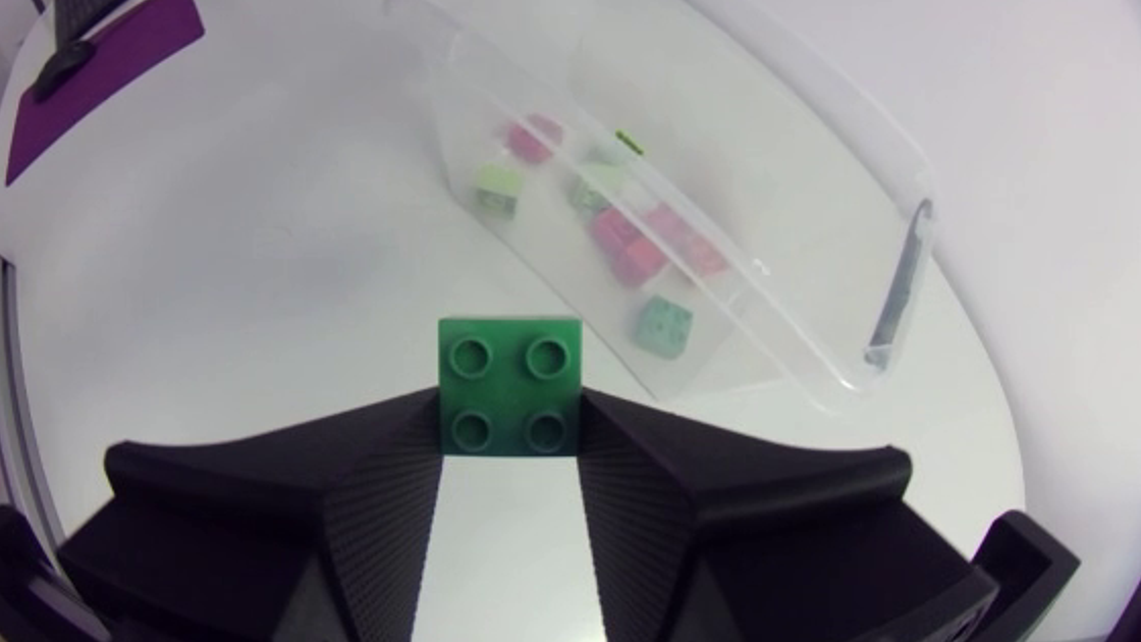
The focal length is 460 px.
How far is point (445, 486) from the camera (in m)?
0.258
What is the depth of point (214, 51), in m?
0.404
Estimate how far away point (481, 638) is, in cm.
21.8
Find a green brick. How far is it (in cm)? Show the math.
Pixel: (514, 386)
Opposite edges: (439, 386), (581, 386)
Span in the image = 581 - 439 = 142 px
Real span ≈ 3.1 cm
Distance = focal length * real span / span in the image = 460 * 3.1 / 142 = 10.0 cm
